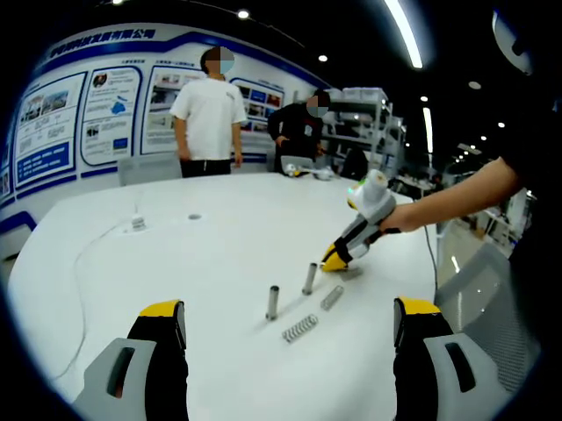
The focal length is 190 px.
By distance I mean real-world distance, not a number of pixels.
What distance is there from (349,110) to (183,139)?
2.55 meters

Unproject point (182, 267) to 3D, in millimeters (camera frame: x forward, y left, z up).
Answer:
(292, 189, -95)

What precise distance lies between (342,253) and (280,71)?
9.751ft

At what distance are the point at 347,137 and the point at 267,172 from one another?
4.316 feet

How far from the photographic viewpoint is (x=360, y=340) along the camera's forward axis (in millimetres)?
198

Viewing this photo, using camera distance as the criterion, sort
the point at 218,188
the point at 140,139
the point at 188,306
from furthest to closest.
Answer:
the point at 140,139 → the point at 218,188 → the point at 188,306

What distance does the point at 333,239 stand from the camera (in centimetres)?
48.7

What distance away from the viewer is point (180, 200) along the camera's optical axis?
607mm

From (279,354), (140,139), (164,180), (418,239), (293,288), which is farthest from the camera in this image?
(140,139)

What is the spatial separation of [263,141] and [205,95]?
1645 millimetres

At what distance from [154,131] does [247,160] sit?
1.36 m

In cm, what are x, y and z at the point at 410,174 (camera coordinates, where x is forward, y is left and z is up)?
(375.3, -304.8, 100.9)

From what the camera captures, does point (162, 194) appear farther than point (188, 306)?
Yes

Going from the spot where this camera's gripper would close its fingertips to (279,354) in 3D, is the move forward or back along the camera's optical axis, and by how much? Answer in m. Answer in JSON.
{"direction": "forward", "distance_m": 0.060}

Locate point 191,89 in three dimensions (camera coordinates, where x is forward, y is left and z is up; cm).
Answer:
(90.3, 62.4, 83.5)

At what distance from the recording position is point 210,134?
110.3cm

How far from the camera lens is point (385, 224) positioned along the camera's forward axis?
28.0 centimetres

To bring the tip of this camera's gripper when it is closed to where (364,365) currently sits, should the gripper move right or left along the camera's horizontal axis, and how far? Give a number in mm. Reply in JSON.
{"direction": "right", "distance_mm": 94}

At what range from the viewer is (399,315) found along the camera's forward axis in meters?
0.08

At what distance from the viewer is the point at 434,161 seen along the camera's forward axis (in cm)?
326.9

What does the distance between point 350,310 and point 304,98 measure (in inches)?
131.00

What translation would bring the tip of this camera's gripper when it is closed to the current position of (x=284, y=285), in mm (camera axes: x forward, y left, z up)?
(183, 6, -60)

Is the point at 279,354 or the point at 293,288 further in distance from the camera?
the point at 293,288

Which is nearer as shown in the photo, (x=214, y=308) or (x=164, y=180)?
(x=214, y=308)

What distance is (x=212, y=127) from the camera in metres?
1.09

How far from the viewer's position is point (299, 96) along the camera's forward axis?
8.755 feet

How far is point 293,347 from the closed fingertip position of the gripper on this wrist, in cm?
12.7
